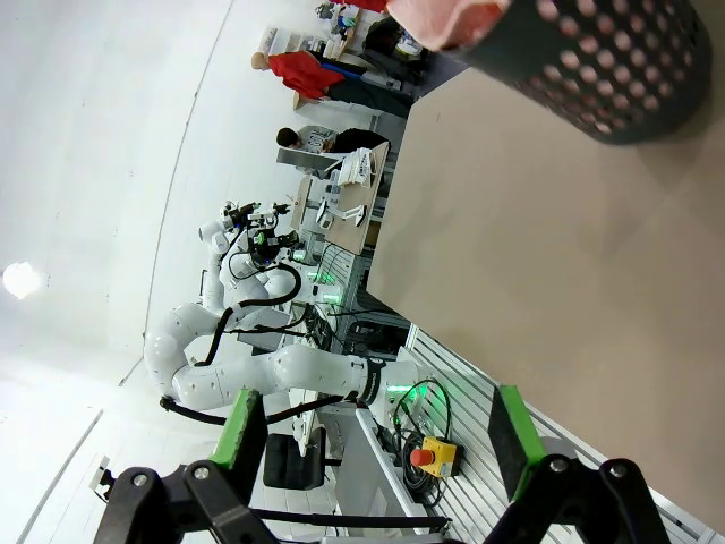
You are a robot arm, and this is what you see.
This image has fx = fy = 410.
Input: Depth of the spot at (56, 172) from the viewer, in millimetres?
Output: That's 3414 millimetres.
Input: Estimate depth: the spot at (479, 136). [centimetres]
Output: Depth: 74.7 centimetres.
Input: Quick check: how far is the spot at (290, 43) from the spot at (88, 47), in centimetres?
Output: Estimated: 231.5 centimetres.
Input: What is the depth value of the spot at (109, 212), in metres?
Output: Depth: 3.721 metres.
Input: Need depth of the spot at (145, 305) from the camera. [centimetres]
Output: Around 401.7 centimetres.
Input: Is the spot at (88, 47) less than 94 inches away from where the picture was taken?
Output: no
